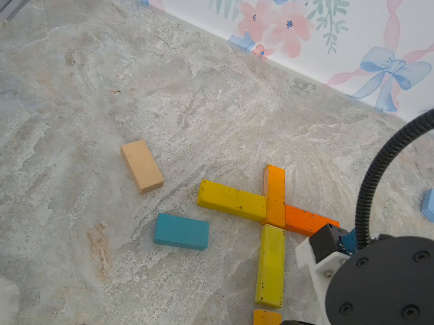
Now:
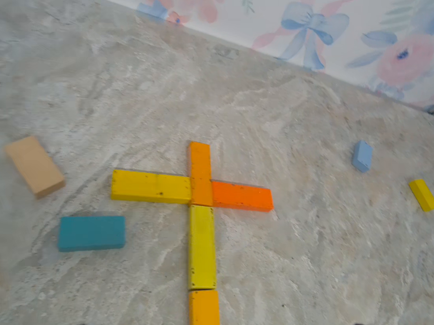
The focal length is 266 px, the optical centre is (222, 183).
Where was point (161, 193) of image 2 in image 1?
[241, 208]
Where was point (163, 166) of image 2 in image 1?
[242, 183]
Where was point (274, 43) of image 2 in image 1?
[350, 82]
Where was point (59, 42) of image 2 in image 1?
[167, 63]
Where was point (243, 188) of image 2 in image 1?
[313, 216]
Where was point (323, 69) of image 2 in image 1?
[395, 112]
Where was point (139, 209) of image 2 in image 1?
[219, 218]
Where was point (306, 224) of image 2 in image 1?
hidden
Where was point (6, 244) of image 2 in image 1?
[114, 227]
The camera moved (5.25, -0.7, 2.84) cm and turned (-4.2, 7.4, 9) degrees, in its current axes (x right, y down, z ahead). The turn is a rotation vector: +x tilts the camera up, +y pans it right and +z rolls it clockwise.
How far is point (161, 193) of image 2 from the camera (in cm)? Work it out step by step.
Same point in image 1: (241, 208)
Lens distortion: small
Corrected for the turn = (241, 208) rotated by (4.2, -7.4, -9) degrees = (209, 188)
Shift in x = 209 − 161 = 48 px
Pixels from centre = 209 − 222 = -13 px
Depth = (focal length × move right − pixels from centre × move ahead) / shift = (266 × 5.25 − (-13) × 2.84) / 48 = (1396.5 − (-36.92)) / 48 = 1433.42 / 48 = 29.9 cm
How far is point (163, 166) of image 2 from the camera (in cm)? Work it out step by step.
Same point in image 1: (242, 183)
Lens distortion: small
Corrected for the turn = (242, 183) rotated by (4.2, -7.4, -9) degrees = (206, 163)
Shift in x = 206 − 163 = 43 px
Pixels from centre = 206 − 222 = -16 px
Depth = (focal length × move right − pixels from centre × move ahead) / shift = (266 × 5.25 − (-16) × 2.84) / 43 = (1396.5 − (-45.44)) / 43 = 1441.94 / 43 = 33.5 cm
